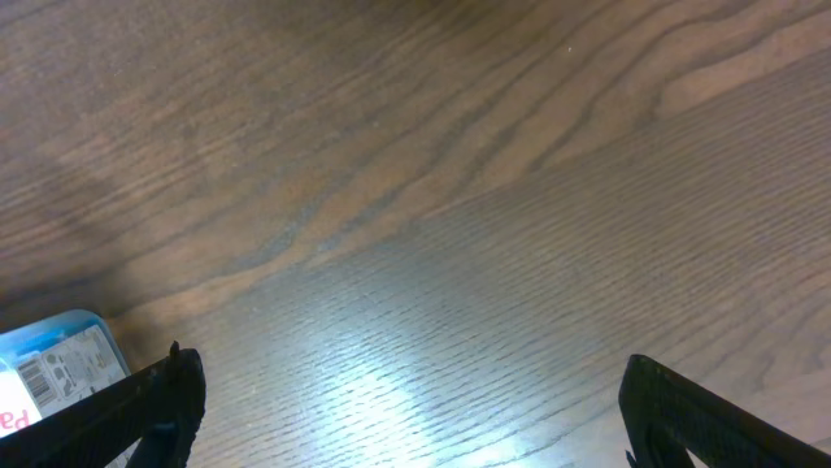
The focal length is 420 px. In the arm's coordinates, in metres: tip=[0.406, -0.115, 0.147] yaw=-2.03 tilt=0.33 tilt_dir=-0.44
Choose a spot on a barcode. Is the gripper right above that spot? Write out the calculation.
Barcode: at (30, 371)
Going straight down, the gripper lands at: (414, 264)
Error right in the picture ≈ -0.189 m
Error up in the picture ≈ -0.046 m
Picture right, in the arm's axes = (cos(yaw), sin(yaw)) = (cos(-2.03), sin(-2.03)) = (-0.443, -0.896)
Picture up, in the arm's axes = (-sin(yaw), cos(yaw)) = (0.896, -0.443)
Move = error right × picture right + error up × picture up = -0.189 × (-0.443, -0.896) + (-0.046) × (0.896, -0.443) = (0.043, 0.190) m
New position = tip + move = (0.406, -0.115) + (0.043, 0.190) = (0.449, 0.075) m
Length of the move = √(0.043² + 0.190²) = 0.195 m
Lined up (within 0.02 m)? 0.195 ≥ 0.02, so no
